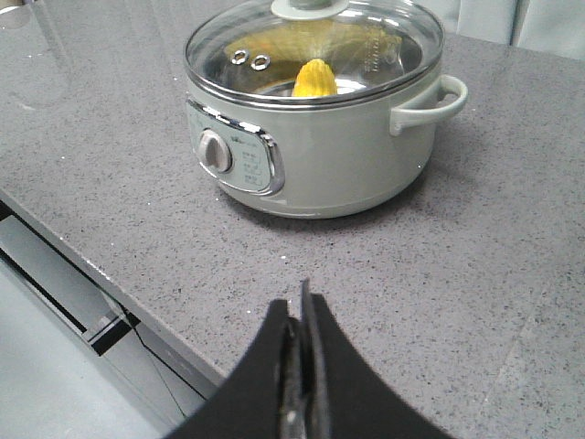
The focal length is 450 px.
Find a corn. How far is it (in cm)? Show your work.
Location: (315, 80)
Edge pixels: (297, 77), (334, 77)
Size in pixels = 334 - 297 = 37 px
True size ~ 3.9 cm
Distance from the camera = focal length * true size / size in pixels = 450 * 3.9 / 37 = 47.4 cm
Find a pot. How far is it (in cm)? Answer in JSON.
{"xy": [313, 113], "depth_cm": 33.8}
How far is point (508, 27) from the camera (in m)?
0.670
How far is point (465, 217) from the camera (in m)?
0.430
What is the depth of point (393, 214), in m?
0.439
